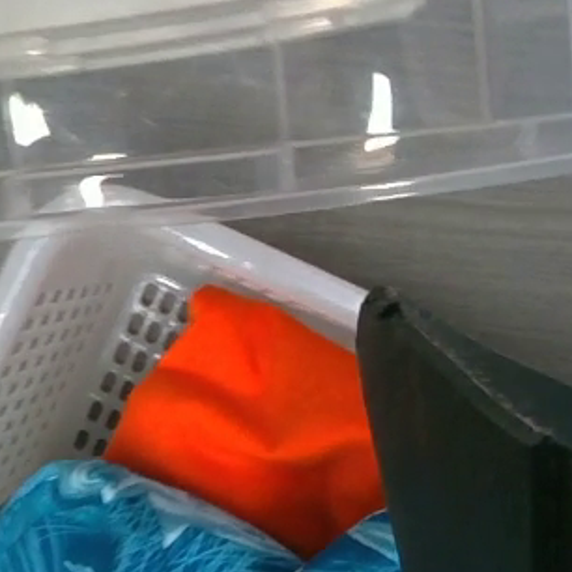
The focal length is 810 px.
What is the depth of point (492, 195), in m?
0.378
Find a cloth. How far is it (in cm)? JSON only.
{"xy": [242, 425], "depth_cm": 28.6}
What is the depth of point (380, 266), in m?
0.383
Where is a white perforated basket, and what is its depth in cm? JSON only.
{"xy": [83, 311], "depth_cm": 35.2}
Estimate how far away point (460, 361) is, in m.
0.102
